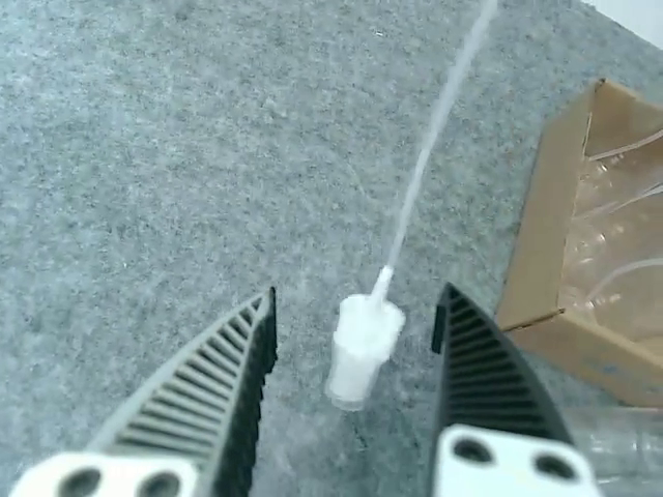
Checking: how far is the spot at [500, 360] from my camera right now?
Approximately 3.9 inches
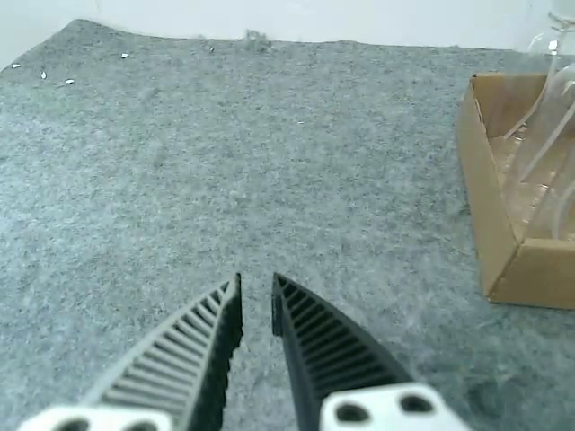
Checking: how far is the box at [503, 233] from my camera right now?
Approximately 8.2 inches
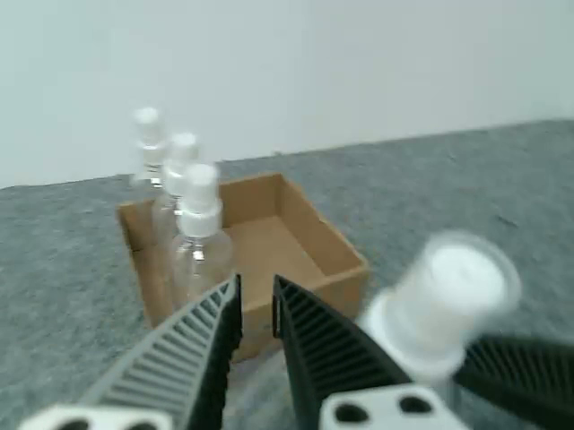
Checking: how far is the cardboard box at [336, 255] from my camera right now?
Approximately 16.0 inches
